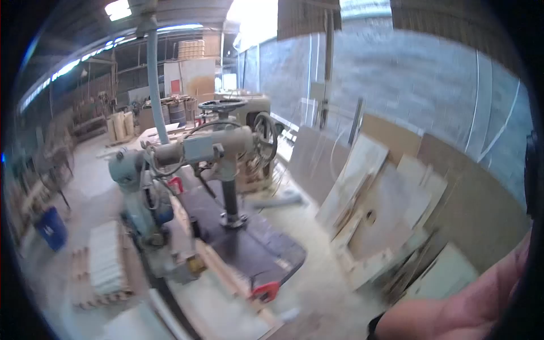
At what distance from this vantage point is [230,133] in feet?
1.959

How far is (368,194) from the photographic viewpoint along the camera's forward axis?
4.413 ft

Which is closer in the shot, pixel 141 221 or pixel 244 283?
pixel 141 221

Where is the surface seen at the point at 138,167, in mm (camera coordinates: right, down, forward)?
(-425, -22, 446)

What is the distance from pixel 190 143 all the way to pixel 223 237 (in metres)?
0.535

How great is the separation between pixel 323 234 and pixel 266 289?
1179mm

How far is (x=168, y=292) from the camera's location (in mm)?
484

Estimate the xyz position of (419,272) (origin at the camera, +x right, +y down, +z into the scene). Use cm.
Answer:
(118.7, 78.1, 84.1)

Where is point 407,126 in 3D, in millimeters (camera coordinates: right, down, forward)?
(1797, -634, 1710)

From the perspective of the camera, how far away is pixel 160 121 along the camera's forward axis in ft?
4.242

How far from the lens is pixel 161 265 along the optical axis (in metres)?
0.474

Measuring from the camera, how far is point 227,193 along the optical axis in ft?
2.712

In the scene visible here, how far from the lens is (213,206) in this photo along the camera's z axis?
1.005 meters

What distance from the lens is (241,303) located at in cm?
49.7

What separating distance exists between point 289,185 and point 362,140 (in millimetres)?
1186

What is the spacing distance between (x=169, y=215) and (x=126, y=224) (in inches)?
8.52

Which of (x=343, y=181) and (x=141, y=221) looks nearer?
(x=141, y=221)

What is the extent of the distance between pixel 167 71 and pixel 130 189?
4680 millimetres

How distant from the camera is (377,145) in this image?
4.398 ft

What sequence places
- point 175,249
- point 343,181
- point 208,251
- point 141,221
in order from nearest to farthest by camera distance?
point 141,221 < point 175,249 < point 208,251 < point 343,181

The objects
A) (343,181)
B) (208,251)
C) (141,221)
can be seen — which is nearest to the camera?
(141,221)

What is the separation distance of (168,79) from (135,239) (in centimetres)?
467.0

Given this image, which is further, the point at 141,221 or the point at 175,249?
the point at 175,249
